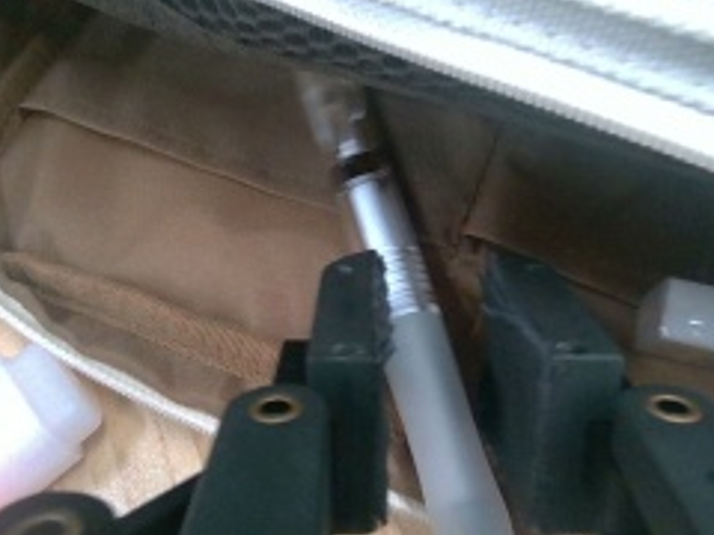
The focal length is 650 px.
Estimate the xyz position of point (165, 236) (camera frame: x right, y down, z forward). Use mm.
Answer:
(-40, -7, 137)

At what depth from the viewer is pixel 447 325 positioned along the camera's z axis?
103 mm

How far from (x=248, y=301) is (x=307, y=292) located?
0.01 meters

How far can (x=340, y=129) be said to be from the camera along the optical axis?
135 millimetres

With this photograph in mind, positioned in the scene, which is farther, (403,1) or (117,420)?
(117,420)

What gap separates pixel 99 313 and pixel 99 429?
22 millimetres

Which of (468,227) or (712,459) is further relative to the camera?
(468,227)

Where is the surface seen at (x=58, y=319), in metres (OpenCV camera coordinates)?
(-0.057, 0.010, 0.125)

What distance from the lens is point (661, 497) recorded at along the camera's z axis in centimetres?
5.8

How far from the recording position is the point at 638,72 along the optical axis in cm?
6.2

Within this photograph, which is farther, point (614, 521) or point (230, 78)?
point (230, 78)

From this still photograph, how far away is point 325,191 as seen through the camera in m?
0.13

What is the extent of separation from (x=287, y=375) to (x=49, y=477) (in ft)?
0.21

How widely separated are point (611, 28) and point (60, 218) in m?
0.12

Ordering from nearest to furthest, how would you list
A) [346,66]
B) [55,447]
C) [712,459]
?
[712,459]
[346,66]
[55,447]

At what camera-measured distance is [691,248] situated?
0.400ft

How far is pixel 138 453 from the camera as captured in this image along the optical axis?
0.12 metres

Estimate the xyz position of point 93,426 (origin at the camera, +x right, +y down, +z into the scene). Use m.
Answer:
(-0.048, 0.029, 0.119)

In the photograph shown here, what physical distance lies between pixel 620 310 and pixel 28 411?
0.351ft

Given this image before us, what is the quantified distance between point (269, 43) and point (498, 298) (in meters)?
0.05

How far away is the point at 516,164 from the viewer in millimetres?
131

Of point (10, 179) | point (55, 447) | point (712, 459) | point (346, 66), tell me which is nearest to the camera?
point (712, 459)

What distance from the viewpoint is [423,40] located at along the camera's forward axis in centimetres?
7.2
